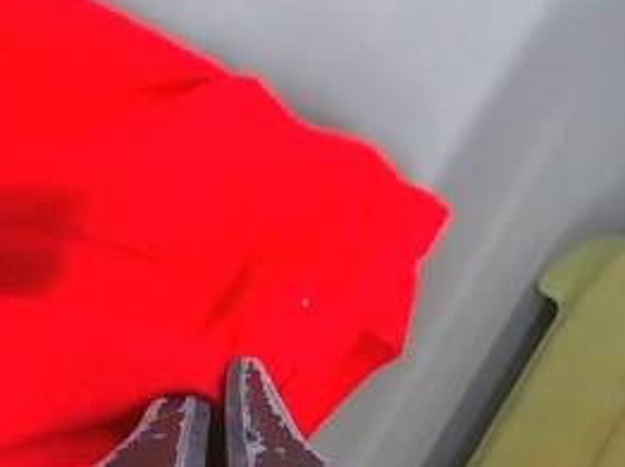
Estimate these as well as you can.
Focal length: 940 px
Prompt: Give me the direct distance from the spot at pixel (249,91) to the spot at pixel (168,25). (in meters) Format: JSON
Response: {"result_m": 0.027}

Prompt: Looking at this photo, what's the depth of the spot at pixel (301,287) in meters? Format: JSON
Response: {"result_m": 0.241}

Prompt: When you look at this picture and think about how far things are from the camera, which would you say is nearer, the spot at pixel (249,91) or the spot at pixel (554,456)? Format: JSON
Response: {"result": "spot at pixel (249,91)"}

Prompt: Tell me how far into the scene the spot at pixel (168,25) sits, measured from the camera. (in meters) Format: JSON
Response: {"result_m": 0.230}

